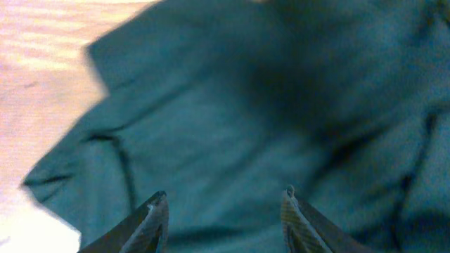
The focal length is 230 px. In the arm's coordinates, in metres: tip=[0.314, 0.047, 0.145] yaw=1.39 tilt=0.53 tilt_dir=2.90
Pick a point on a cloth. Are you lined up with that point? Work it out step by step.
Cloth: at (275, 93)
Spot straight below the gripper: (218, 172)
Gap right in the picture ≈ 0.063 m
Gap up in the picture ≈ 0.088 m
Picture right, in the arm's axes = (cos(yaw), sin(yaw)) = (cos(1.39), sin(1.39)) = (0.180, 0.984)
Picture up, in the arm's axes = (-sin(yaw), cos(yaw)) = (-0.984, 0.180)
Move = gap right × picture right + gap up × picture up = 0.063 × (0.180, 0.984) + 0.088 × (-0.984, 0.180) = (-0.075, 0.078) m
Target = tip + move = (0.314, 0.047) + (-0.075, 0.078) = (0.239, 0.125) m
Length of the move = √((-0.075)² + 0.078²) = 0.108 m
Lined up (within 0.02 m)? 0.108 ≥ 0.02, so no
